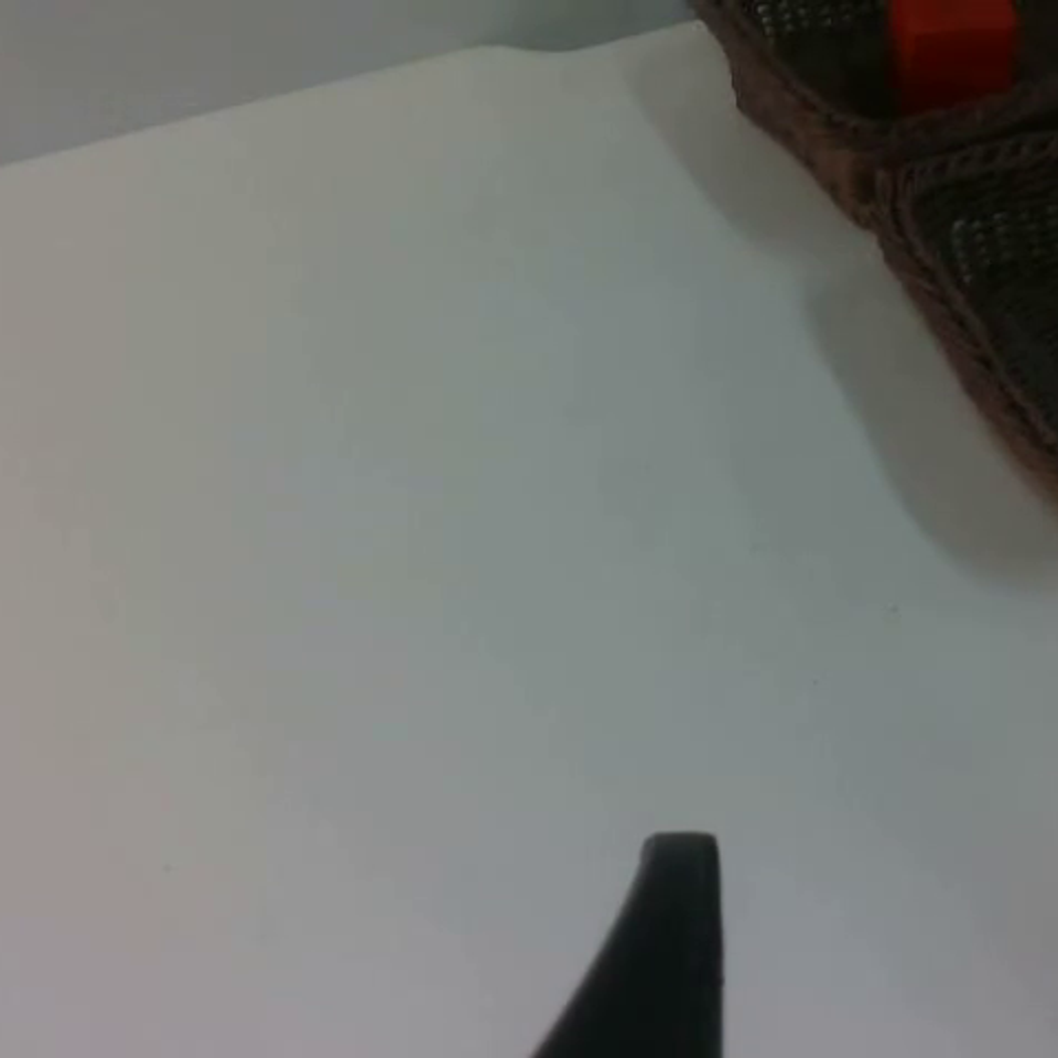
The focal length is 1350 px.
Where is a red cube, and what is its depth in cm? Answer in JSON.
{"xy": [953, 45], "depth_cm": 60.9}
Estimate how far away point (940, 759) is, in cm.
45.0
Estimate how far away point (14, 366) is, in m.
0.60
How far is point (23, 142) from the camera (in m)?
0.70
